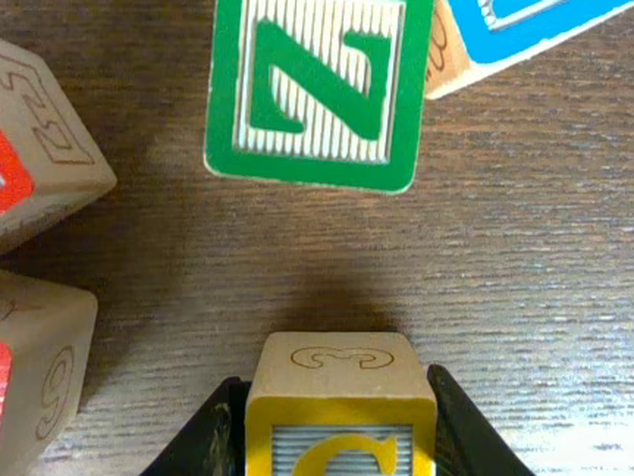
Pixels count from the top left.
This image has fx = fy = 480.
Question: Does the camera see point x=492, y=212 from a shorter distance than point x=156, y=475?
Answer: nope

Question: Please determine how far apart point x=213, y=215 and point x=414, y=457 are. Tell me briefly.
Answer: Somewhere around 0.059 m.

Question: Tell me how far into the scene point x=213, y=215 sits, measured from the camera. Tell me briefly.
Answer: Estimated at 0.100 m.

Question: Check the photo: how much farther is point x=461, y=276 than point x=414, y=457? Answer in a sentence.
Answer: The gap is 0.026 m.

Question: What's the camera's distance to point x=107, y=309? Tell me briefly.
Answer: Estimated at 0.102 m.

